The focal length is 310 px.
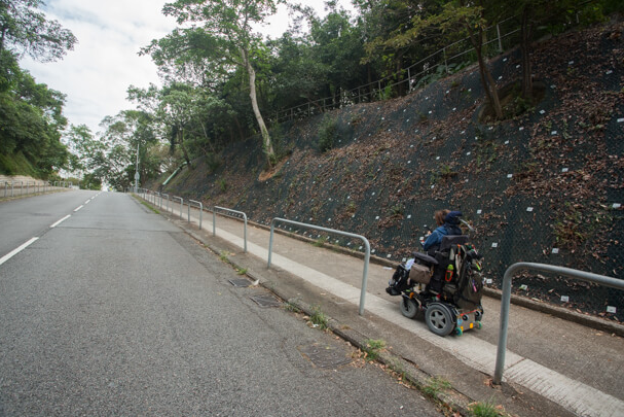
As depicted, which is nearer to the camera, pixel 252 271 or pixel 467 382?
pixel 467 382

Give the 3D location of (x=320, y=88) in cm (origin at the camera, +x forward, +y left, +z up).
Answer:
(2014, -53, 770)

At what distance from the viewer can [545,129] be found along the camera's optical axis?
6.63m

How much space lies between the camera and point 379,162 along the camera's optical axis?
1065cm

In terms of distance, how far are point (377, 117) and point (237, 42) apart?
9.53 metres

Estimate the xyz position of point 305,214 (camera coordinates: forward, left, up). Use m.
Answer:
(12.08, 0.24, -0.24)

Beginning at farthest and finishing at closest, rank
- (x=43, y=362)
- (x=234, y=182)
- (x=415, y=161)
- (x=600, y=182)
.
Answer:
1. (x=234, y=182)
2. (x=415, y=161)
3. (x=600, y=182)
4. (x=43, y=362)

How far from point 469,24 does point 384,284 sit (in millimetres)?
6076

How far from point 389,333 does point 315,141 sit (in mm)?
14084

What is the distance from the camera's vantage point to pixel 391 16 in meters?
13.7

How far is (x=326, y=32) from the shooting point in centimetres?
2022

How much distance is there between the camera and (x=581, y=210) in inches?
197

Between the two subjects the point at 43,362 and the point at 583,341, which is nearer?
the point at 43,362

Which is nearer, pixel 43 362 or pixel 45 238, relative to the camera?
pixel 43 362

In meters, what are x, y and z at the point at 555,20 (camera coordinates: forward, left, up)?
(8.75, -6.79, 5.24)

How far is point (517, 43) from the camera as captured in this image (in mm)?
9871

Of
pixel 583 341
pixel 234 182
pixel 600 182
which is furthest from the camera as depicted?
pixel 234 182

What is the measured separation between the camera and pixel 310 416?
223cm

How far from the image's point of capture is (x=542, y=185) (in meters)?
5.79

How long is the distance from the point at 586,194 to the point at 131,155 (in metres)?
73.9

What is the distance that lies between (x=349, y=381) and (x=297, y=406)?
583mm

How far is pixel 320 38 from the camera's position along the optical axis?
20388 millimetres

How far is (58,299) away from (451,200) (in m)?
7.38
